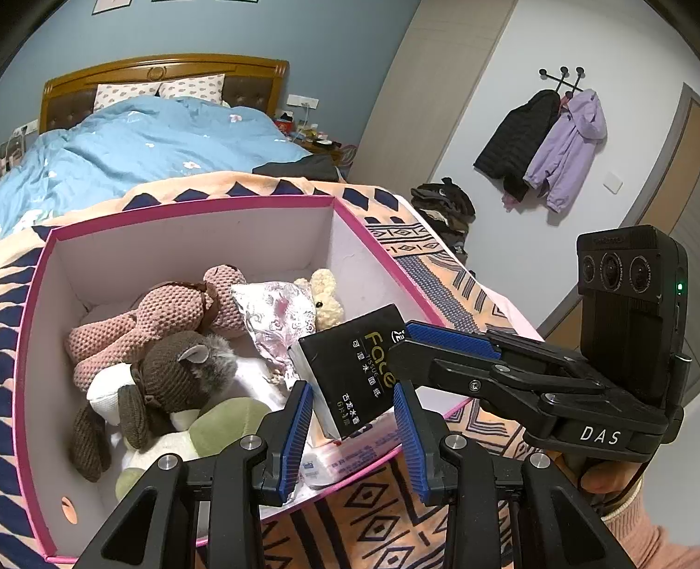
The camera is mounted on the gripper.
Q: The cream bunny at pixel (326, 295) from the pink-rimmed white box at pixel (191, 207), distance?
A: About 15.2 cm.
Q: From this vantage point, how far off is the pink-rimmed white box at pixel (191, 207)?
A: About 21.9 cm.
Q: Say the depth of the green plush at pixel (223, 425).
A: About 14.6 cm.
